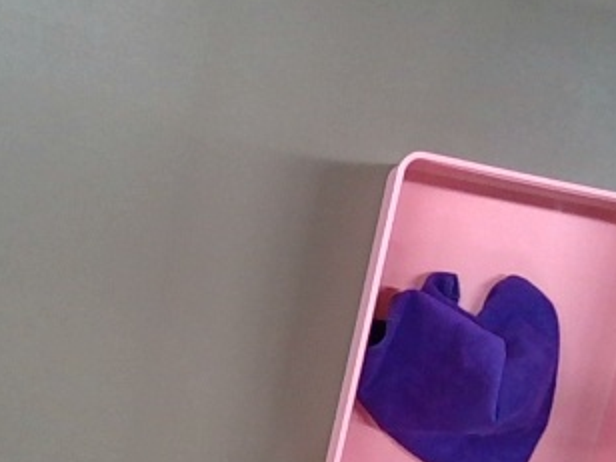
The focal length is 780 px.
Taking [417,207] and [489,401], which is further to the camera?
[417,207]

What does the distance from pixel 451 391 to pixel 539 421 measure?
0.274 feet

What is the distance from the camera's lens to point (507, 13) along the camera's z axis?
61.2cm

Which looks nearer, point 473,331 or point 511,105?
point 473,331

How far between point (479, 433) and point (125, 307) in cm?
29.4

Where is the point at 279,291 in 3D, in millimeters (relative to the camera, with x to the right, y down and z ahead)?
(-24, 50, 626)

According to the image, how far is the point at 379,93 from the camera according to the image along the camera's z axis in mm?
614

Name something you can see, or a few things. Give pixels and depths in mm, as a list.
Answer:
- cloth (467, 381): 570 mm

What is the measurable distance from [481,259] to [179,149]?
0.255m

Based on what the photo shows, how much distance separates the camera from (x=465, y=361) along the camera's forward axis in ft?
1.879

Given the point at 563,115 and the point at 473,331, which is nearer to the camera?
the point at 473,331

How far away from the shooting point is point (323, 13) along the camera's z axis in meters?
0.606

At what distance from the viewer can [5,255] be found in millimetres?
612

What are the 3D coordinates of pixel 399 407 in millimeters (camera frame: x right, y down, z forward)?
(72, 141, 608)

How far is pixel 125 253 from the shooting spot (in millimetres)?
617

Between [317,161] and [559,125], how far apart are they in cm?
19.1

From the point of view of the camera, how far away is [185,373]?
62.9 centimetres

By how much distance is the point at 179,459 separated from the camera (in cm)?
63.7
